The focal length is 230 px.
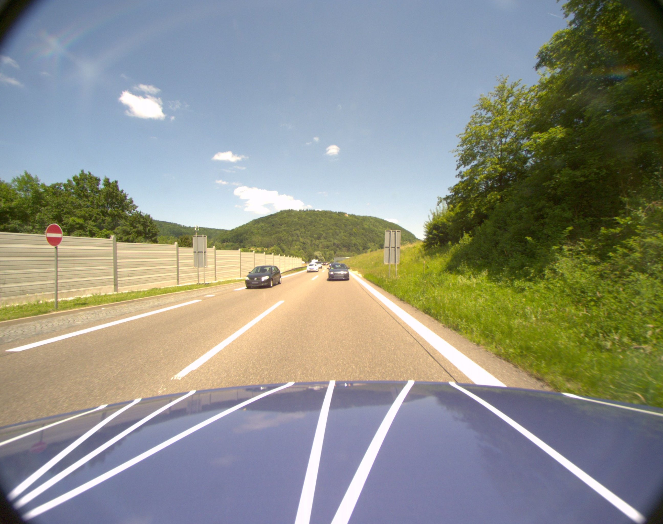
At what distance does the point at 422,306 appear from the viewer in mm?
7384

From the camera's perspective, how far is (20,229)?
27.9 metres

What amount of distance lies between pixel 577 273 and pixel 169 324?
39.4 ft

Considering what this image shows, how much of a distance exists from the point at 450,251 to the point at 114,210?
4455 centimetres

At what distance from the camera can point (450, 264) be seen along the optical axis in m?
14.1

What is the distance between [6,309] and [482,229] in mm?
22978

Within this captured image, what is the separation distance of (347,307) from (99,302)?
10756 millimetres

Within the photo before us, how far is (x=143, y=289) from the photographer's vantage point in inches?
552

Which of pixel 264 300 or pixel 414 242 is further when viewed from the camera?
pixel 414 242

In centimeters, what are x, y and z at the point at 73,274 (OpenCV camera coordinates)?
(-1199, 48, 1078)

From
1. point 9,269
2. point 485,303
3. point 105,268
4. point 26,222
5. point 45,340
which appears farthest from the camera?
point 26,222

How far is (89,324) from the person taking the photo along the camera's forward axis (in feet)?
23.5

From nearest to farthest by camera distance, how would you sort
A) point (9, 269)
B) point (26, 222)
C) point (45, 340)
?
point (45, 340) → point (9, 269) → point (26, 222)

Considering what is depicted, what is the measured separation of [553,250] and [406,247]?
116 ft

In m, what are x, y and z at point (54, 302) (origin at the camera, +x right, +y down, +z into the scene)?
(-12.00, 1.64, 10.02)

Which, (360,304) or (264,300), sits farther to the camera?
(264,300)

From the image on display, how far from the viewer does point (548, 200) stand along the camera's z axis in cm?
1024

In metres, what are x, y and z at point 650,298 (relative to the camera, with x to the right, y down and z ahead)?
(6.19, 0.65, 4.53)

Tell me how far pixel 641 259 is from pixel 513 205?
7979 millimetres

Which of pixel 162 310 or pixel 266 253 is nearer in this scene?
pixel 162 310

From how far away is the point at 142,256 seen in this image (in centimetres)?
1391

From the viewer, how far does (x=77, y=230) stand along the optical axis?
1176 inches

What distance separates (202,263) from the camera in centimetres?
1619
